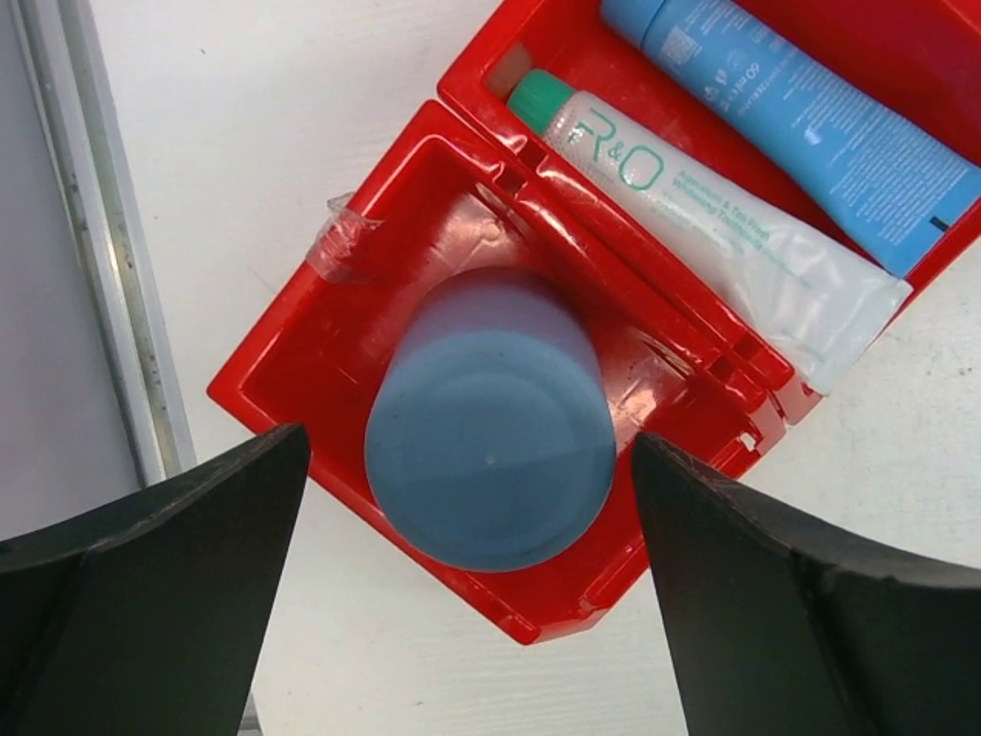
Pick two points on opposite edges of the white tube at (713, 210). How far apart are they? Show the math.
Actual size ≈ 13.7 cm
Endpoints: (575, 92), (868, 344)
Apparent size = √((868 − 575)² + (344 − 92)²) = 386 px
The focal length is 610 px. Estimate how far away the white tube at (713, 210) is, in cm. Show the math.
Distance = focal length × actual size ÷ apparent size = 610 × 13.7 ÷ 386 = 21.7 cm
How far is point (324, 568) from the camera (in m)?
0.292
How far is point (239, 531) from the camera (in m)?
0.112
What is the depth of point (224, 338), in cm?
27.3
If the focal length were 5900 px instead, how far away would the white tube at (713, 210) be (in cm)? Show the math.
Distance = focal length × actual size ÷ apparent size = 5900 × 13.7 ÷ 386 = 209.4 cm
